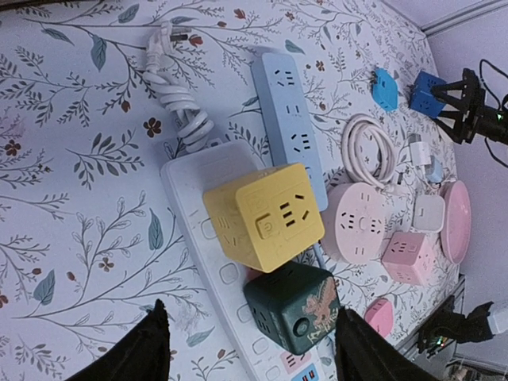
Carrying the dark green cube plug seen at (294,299) to the long white power strip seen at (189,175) means a horizontal move to the left in the frame.
In the camera's frame, moving the dark green cube plug seen at (294,299) to where the yellow cube plug seen at (265,216) is takes 0.8 in left, 2.4 in up and 0.4 in back.
The way the dark green cube plug seen at (294,299) must go, vertically in the frame, to land at the long white power strip is up.
